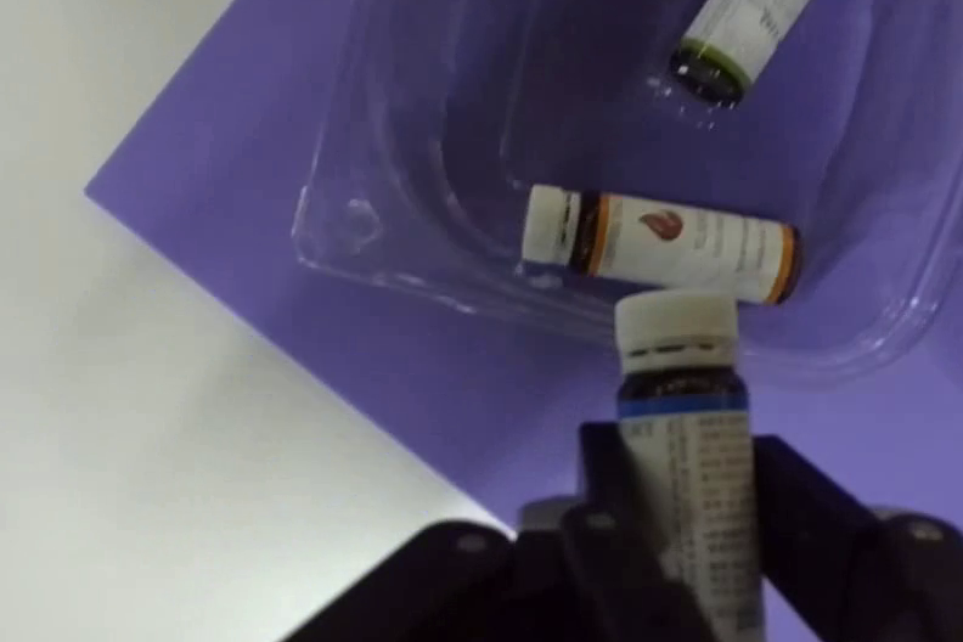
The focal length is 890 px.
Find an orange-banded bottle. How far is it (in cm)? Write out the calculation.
Pixel: (690, 243)
Edges: (525, 227), (794, 264)
Span in pixels = √((794 - 525)² + (264 - 227)²) = 272 px
Physical span ≈ 7.6 cm
Depth = focal length × physical span / span in pixels = 890 × 7.6 / 272 = 24.9 cm
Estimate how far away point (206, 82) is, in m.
0.262
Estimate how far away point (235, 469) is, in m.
0.273
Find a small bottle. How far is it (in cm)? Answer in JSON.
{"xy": [682, 337], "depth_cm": 16.2}
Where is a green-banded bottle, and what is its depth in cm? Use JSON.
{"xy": [758, 13], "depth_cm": 24.9}
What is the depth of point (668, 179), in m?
0.272
